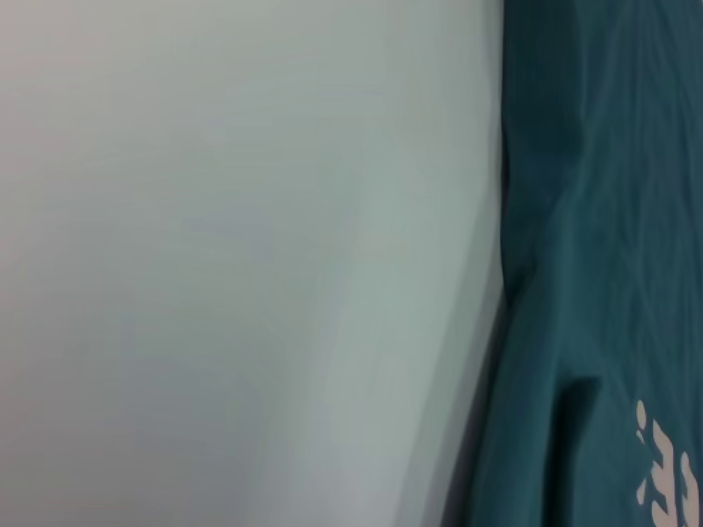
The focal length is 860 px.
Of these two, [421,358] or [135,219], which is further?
[421,358]

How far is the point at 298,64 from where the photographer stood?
0.218m

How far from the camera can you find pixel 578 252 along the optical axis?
0.366 metres

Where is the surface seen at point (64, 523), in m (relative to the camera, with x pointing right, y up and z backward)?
(-0.045, -0.041, -0.134)

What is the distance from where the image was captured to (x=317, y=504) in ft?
0.626

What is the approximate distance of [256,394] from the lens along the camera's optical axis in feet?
0.592

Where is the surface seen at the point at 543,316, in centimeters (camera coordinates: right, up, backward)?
(6.4, -1.8, -29.4)

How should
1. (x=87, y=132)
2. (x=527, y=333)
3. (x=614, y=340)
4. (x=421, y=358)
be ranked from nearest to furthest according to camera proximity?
(x=87, y=132), (x=421, y=358), (x=527, y=333), (x=614, y=340)

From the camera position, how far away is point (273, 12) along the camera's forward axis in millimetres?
213

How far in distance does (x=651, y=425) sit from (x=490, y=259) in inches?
6.58

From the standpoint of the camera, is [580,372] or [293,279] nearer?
[293,279]

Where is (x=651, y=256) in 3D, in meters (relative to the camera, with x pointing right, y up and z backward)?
(0.158, 0.003, -0.470)

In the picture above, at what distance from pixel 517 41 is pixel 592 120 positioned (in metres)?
0.094

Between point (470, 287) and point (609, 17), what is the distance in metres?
0.272

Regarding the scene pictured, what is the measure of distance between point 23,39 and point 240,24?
0.065 metres

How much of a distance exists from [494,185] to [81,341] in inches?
7.90

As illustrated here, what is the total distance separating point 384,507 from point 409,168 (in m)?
0.101

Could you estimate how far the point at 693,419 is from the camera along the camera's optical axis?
1.581ft

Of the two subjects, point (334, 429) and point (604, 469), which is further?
point (604, 469)

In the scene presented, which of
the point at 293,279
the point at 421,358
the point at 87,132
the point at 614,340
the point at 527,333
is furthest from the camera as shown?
the point at 614,340

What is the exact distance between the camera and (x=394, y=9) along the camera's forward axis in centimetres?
27.0

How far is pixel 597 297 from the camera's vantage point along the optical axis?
37.7cm

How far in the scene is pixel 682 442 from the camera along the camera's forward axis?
0.454m
